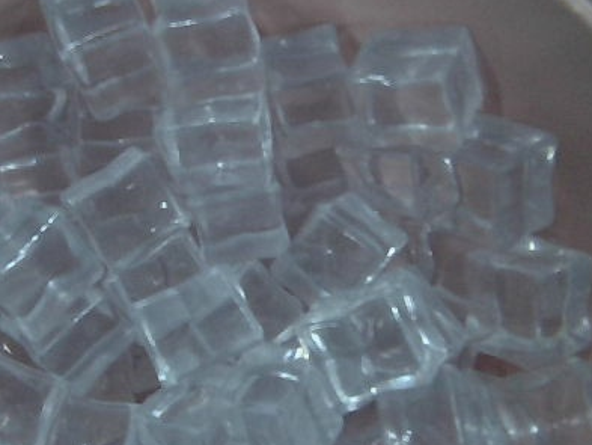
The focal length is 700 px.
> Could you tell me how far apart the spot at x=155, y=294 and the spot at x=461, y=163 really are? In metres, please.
About 0.078 m.
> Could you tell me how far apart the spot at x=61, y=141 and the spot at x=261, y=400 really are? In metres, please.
About 0.077 m.
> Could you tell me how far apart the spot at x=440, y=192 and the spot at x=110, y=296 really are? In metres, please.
About 0.082 m.
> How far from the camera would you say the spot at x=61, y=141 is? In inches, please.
About 6.4 in.
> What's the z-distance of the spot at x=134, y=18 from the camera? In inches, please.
About 6.2 in.
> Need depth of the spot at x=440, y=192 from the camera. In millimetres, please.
About 166 mm.
